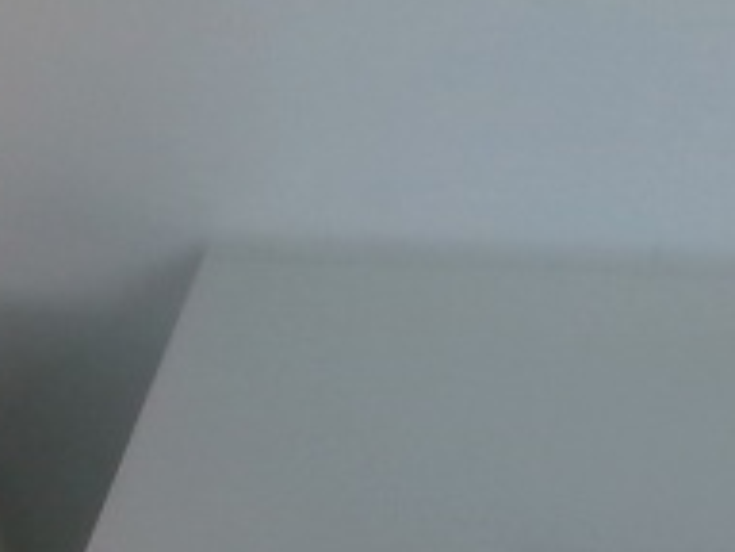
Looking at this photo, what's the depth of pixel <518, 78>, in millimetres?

I'd say 624 mm.

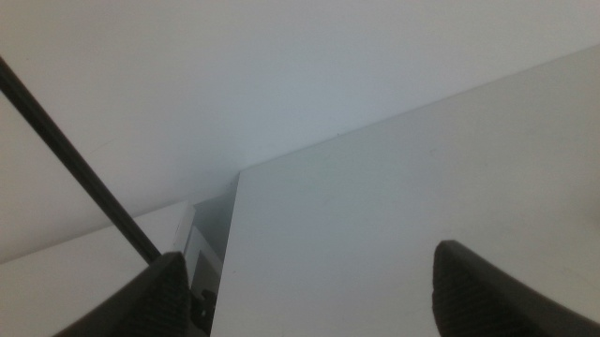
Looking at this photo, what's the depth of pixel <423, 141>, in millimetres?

I'd say 587 mm.

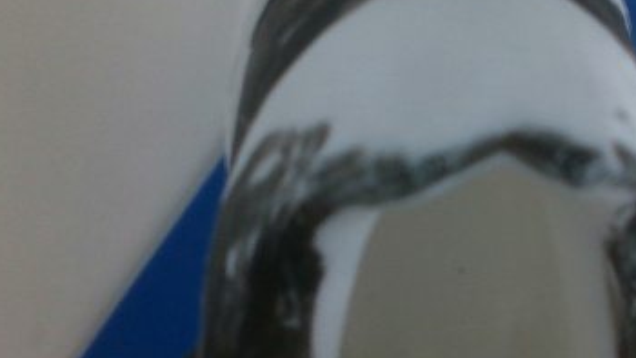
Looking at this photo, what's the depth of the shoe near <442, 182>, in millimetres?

I'd say 80 mm.

